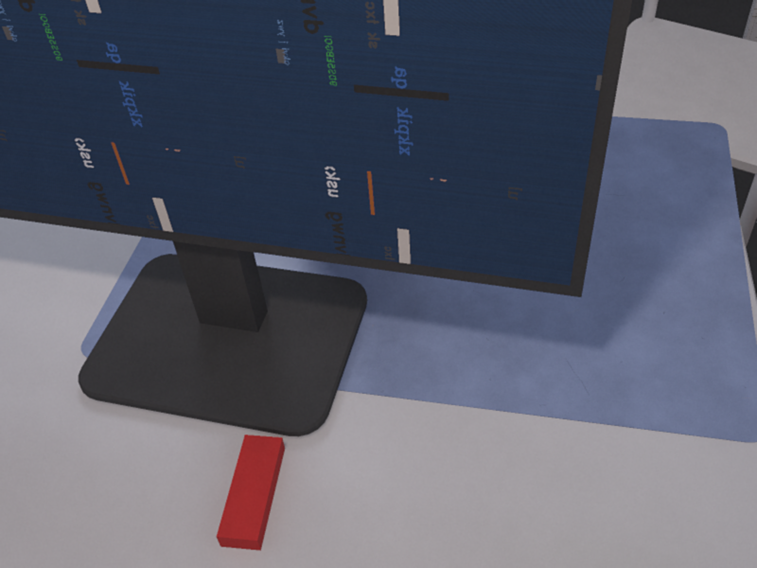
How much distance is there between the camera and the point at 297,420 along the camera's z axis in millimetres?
656

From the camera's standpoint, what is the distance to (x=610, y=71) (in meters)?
0.45

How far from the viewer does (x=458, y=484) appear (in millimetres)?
621

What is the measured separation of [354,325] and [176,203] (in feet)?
0.63

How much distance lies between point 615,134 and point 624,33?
1.581ft

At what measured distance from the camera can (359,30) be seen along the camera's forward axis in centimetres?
47.0

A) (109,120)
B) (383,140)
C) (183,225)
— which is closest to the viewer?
(383,140)

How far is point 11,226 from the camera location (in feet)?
2.81

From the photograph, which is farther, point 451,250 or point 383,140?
point 451,250

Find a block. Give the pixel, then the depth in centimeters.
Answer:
(251, 493), 60.8 centimeters

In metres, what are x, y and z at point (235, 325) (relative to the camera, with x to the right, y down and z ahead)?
(-0.124, 0.036, 0.722)

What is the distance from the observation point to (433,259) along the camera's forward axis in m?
0.59

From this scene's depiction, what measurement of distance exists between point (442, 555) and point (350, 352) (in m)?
0.20

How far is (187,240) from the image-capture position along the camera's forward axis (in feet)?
2.10

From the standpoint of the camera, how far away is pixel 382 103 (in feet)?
1.65

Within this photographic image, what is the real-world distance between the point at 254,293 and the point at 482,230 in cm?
22.8

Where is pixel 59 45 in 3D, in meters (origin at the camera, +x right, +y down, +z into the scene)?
(-0.204, -0.152, 0.533)
